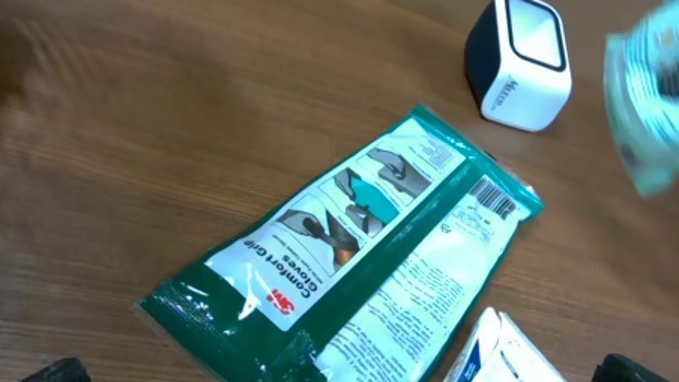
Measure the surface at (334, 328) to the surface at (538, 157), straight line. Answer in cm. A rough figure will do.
around 33 centimetres

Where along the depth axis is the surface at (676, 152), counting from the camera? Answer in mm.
around 308 millimetres

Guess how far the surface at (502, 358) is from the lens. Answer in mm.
around 282 millimetres

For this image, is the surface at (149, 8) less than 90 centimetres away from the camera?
yes

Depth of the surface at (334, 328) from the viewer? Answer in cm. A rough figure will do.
around 26 centimetres

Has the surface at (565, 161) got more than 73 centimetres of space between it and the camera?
no

